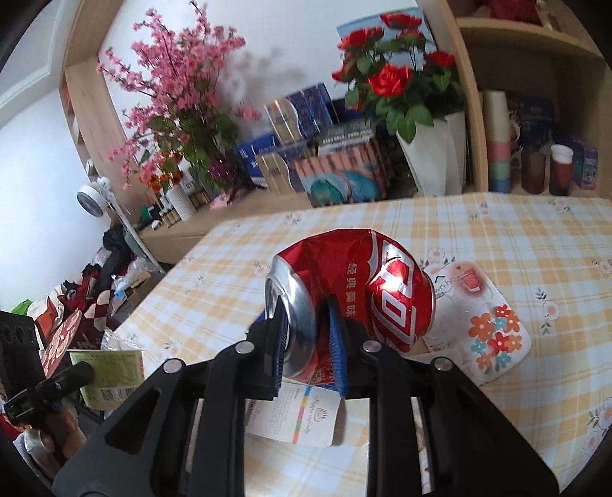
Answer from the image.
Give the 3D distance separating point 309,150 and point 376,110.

Around 0.316 metres.

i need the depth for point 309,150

Around 0.673 metres.

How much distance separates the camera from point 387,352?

Around 0.072 metres.

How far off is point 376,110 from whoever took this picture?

Around 0.384 metres.

